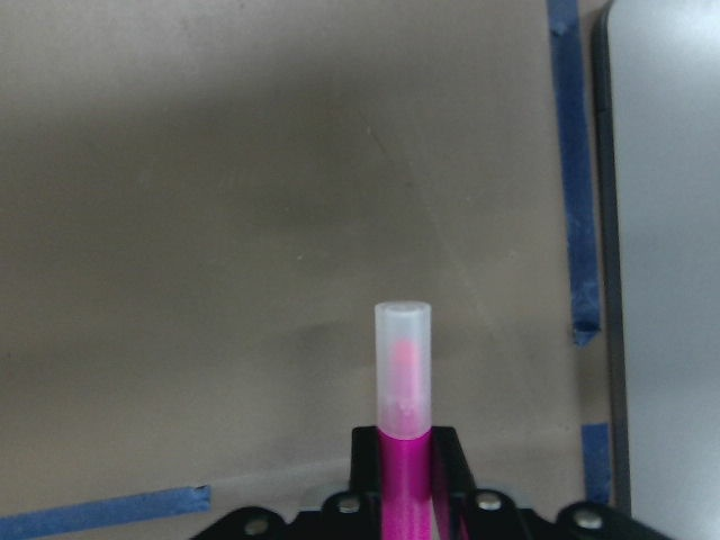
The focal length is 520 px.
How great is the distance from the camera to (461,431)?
18.3 cm

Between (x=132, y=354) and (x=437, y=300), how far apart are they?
0.102 meters

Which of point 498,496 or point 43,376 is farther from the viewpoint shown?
point 43,376

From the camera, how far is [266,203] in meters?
0.167

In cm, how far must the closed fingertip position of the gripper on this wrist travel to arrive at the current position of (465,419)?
3.3

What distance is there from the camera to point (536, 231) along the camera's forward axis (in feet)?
0.568

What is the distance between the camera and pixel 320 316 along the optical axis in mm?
174

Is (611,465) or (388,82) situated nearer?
(388,82)

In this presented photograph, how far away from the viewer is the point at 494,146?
168 millimetres

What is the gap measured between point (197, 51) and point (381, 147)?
6.3 centimetres

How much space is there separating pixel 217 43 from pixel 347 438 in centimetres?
13.5

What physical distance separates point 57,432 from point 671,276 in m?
0.211

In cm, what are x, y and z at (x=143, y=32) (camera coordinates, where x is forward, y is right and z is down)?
(15.6, -6.6, -7.2)

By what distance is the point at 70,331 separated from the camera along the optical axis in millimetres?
170

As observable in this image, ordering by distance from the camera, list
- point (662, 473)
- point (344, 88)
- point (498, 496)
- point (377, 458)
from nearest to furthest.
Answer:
point (498, 496)
point (377, 458)
point (344, 88)
point (662, 473)

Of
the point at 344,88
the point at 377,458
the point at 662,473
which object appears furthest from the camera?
the point at 662,473

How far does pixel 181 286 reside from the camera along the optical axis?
0.169 m

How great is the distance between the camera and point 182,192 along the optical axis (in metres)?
0.165

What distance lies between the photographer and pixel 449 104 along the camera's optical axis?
16.5cm

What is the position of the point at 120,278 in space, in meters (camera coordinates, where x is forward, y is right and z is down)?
(0.168, -0.078, 0.002)

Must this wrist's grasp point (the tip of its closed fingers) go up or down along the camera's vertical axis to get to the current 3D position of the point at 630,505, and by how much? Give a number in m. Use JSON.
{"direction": "down", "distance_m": 0.026}

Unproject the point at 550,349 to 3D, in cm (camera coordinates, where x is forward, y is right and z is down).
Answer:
(18.0, 6.5, 2.7)

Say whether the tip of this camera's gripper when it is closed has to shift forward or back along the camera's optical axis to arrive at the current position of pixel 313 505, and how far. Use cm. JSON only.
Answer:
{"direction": "forward", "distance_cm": 2.1}

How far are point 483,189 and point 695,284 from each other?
0.255 ft

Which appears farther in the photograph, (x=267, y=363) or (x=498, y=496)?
(x=267, y=363)

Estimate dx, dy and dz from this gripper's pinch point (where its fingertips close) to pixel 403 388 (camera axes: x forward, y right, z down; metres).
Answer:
(-0.016, -0.001, -0.025)

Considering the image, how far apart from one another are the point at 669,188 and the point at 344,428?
13.3 cm
